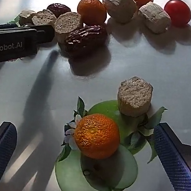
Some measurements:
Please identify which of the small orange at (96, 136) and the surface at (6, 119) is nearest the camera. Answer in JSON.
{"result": "small orange at (96, 136)"}
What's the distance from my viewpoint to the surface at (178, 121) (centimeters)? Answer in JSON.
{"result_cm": 14.9}
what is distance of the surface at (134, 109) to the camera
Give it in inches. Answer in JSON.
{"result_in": 5.7}
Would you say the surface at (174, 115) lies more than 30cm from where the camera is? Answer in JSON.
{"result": false}
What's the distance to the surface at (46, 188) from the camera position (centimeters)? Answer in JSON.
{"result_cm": 13.6}
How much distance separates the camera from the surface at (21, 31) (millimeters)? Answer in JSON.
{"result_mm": 124}
